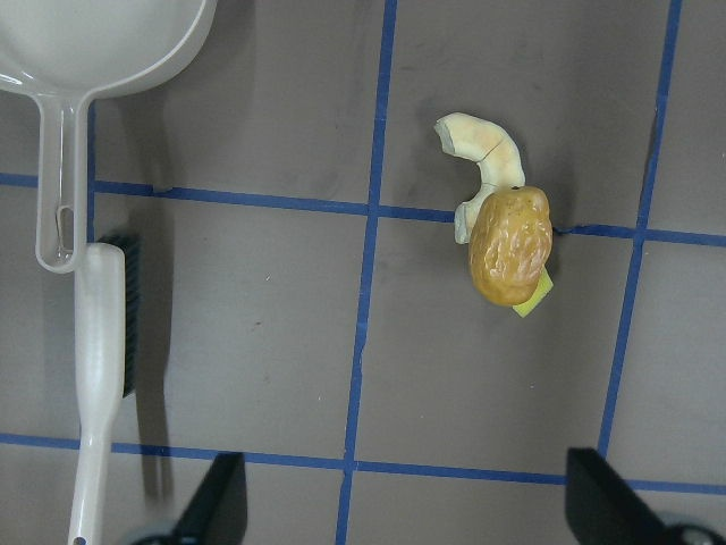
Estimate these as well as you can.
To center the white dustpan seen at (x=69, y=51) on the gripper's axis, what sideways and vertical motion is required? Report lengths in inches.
10.0 left / 8.3 up
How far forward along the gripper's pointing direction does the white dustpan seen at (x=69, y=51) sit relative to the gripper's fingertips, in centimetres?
28.6
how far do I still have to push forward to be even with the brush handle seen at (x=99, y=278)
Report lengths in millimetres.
241
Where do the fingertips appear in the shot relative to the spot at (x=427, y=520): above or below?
above
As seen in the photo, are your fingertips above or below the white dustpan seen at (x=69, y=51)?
below
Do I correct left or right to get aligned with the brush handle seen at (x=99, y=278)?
left
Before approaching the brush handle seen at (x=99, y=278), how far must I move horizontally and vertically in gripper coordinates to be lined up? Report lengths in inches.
8.5 left / 1.2 up
